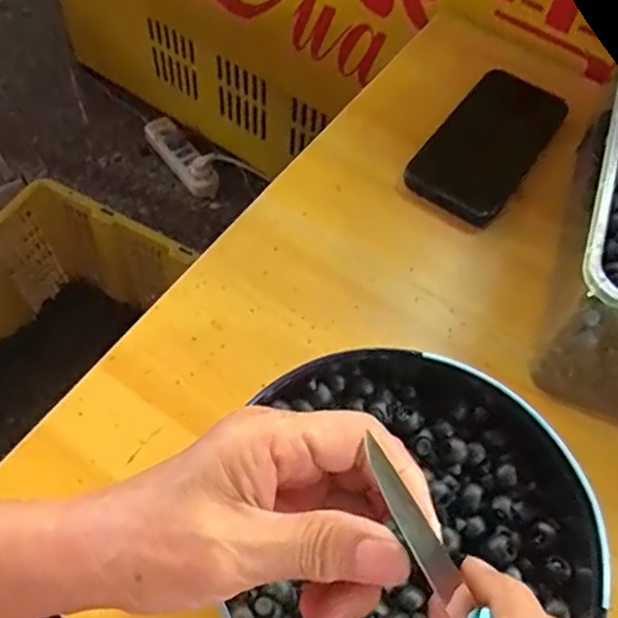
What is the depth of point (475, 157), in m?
0.529
